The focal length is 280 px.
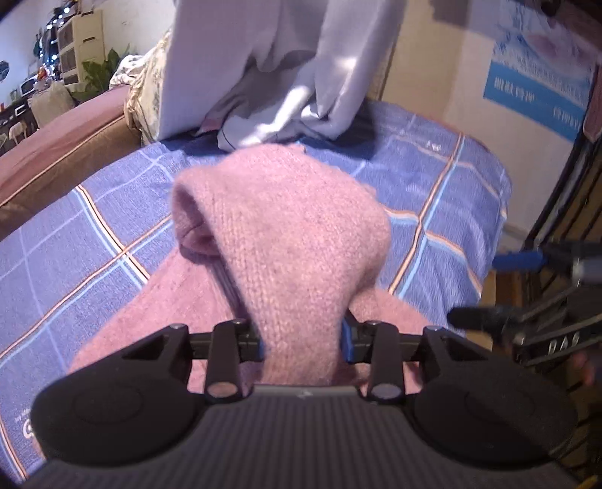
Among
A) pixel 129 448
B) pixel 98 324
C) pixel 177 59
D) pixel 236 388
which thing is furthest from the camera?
pixel 177 59

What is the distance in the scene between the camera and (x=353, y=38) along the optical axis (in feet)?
1.02

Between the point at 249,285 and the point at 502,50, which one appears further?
the point at 502,50

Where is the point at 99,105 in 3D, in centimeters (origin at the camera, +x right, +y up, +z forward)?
(-88.6, 60.3, 85.6)

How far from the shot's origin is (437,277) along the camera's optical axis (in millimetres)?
299

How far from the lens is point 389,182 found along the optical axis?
1.409 ft

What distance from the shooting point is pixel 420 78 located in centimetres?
82.9

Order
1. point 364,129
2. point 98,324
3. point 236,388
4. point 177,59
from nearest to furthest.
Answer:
point 236,388
point 98,324
point 177,59
point 364,129

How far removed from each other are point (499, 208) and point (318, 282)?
0.53 m

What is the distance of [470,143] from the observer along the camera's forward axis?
2.043 feet

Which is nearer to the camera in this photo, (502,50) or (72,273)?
(72,273)

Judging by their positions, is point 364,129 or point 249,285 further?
point 364,129

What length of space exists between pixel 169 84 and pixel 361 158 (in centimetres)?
35.2

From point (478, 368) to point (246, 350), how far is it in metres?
0.08

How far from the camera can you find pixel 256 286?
0.394ft

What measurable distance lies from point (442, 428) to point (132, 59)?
188.5 cm

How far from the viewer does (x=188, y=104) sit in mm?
411

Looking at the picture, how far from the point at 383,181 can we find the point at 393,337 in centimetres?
37.6

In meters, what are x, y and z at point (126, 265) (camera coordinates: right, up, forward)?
(-0.212, -0.025, 0.286)

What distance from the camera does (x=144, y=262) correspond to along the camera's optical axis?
0.955ft

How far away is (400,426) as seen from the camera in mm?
48

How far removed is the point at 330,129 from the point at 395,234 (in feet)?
0.81

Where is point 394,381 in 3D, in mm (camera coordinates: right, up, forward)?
(24, -36, 65)
